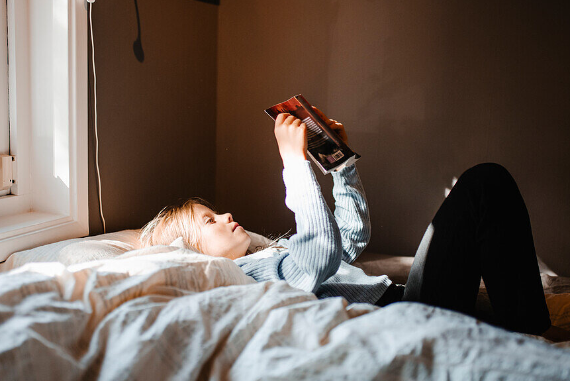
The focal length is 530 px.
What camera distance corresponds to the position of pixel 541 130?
1929 millimetres

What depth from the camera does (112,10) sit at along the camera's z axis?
5.49 feet

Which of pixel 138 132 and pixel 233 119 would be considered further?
pixel 233 119

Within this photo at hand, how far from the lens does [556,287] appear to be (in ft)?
5.74

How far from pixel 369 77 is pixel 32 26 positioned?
123 cm

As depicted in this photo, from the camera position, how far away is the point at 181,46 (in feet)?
6.74

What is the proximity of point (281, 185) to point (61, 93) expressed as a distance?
3.40 ft

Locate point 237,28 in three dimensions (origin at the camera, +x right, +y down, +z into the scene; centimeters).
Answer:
(-21, -70, 227)

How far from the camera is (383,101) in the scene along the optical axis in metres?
2.10

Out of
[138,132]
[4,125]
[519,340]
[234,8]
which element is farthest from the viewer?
[234,8]

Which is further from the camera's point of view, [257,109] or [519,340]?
[257,109]

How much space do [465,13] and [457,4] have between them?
0.15 ft

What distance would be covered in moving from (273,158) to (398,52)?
0.66 metres

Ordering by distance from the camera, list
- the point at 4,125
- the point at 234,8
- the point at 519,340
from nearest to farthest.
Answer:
the point at 519,340
the point at 4,125
the point at 234,8

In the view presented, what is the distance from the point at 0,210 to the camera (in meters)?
1.50

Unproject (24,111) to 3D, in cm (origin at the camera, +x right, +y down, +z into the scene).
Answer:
(-78, -24, 154)

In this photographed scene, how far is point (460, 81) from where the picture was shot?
1994 mm

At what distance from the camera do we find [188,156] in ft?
7.12

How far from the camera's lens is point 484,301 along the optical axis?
1.59m

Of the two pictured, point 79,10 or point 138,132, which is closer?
point 79,10

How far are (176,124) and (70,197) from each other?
24.1 inches

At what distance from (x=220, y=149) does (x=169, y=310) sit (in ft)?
5.32

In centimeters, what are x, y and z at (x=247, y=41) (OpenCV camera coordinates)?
(-16, -64, 226)
